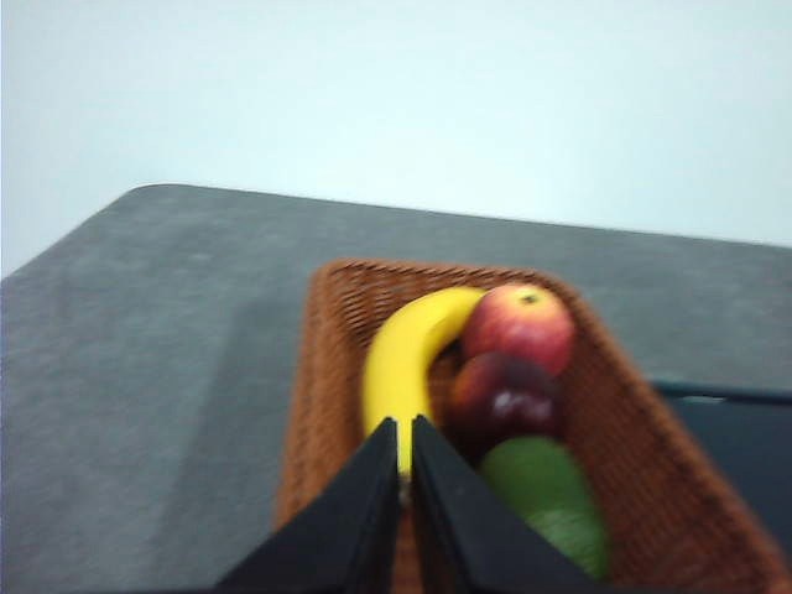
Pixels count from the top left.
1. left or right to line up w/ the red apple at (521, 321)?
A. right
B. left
A. right
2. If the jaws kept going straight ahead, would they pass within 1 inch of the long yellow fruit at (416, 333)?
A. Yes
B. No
B. No
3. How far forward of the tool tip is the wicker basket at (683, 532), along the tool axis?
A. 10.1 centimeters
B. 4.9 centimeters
A. 10.1 centimeters
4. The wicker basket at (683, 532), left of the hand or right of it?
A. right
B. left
A. right
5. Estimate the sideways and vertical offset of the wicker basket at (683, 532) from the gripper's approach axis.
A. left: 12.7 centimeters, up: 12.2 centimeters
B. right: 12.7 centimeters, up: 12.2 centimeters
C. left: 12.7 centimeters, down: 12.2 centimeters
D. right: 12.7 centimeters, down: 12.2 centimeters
D. right: 12.7 centimeters, down: 12.2 centimeters
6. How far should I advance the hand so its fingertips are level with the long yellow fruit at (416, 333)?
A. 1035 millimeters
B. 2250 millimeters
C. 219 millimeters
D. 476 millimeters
C. 219 millimeters
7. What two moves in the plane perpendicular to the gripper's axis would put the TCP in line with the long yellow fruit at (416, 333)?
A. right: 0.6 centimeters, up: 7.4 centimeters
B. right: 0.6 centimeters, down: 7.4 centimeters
B. right: 0.6 centimeters, down: 7.4 centimeters
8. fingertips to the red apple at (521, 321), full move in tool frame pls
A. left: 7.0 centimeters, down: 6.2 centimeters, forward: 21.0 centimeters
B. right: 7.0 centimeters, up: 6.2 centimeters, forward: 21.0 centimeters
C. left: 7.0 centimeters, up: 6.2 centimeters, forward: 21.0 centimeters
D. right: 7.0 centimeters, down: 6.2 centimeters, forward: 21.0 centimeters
D. right: 7.0 centimeters, down: 6.2 centimeters, forward: 21.0 centimeters
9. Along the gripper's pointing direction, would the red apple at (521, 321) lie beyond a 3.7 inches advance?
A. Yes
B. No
A. Yes
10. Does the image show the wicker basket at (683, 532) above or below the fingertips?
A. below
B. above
A. below
